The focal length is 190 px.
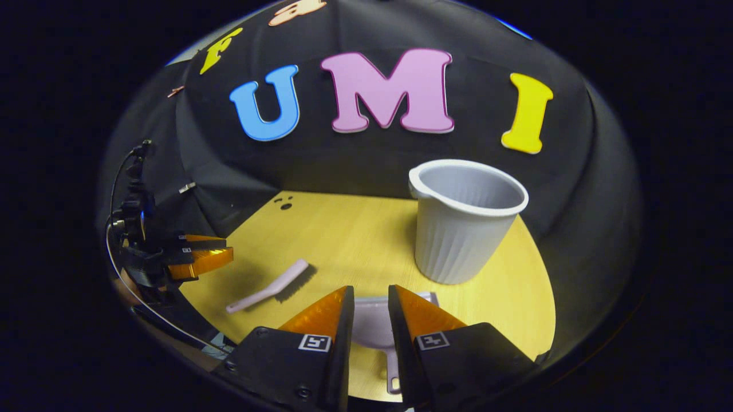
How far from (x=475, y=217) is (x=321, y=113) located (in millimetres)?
577

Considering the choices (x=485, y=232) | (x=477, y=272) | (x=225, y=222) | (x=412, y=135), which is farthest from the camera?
(x=225, y=222)

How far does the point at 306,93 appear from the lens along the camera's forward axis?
47.3cm

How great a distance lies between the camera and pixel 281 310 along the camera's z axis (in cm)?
33.7

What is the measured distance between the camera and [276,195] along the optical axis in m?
0.923

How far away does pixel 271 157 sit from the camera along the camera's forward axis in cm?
68.2

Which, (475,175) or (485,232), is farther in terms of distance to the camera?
(475,175)

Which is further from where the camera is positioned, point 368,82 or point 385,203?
point 385,203

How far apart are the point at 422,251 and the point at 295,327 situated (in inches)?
12.78

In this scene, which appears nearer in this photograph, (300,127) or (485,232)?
(485,232)

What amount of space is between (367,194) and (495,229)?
0.600 metres

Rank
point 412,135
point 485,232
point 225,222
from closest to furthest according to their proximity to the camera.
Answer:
point 485,232 → point 412,135 → point 225,222

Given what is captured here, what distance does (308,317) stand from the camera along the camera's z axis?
0.305 ft

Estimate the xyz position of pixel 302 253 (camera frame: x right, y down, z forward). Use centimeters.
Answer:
(-20.0, 15.0, 52.7)

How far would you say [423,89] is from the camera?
0.398m

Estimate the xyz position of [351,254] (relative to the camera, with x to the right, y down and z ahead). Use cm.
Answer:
(-4.4, 14.3, 50.5)

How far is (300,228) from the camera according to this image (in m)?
0.649

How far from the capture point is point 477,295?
321mm

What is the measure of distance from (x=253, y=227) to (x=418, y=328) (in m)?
0.789

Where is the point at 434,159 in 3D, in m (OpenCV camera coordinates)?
(0.226, -0.196, 0.569)

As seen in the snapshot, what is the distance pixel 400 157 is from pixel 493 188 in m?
0.347

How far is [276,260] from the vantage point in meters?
0.503

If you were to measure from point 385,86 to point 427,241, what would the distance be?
1.610 ft
